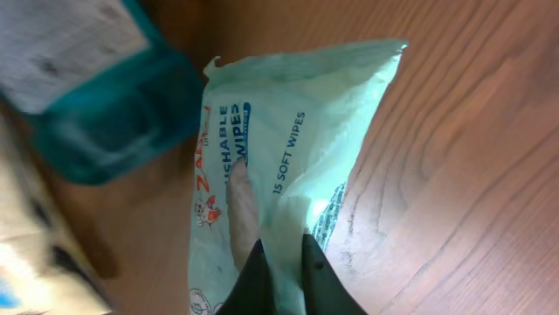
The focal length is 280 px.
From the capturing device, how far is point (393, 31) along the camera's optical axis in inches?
6.49

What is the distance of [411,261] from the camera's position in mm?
217

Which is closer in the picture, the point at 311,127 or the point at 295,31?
the point at 311,127

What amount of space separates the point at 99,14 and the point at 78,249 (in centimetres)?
13.3

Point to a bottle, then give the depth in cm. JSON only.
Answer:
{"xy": [104, 122], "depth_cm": 11.8}

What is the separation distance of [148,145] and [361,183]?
0.132m

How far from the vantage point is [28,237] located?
0.122 meters

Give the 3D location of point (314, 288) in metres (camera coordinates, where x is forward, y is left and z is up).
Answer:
(0.064, -0.009, -0.030)

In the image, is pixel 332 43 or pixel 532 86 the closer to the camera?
pixel 332 43

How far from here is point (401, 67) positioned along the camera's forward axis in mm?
172

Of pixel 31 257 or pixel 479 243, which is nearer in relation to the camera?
pixel 31 257

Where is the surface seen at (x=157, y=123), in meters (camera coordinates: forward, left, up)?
(0.125, 0.053, 0.014)

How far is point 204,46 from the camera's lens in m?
0.148

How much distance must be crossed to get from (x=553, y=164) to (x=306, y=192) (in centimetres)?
24.2

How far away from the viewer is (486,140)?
0.653 ft

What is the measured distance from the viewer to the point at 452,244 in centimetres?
22.1

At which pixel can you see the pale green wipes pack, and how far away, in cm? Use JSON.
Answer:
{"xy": [288, 150], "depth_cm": 8.5}

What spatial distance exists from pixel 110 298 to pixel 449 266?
0.821 feet

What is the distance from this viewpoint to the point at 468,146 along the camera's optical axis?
0.648ft
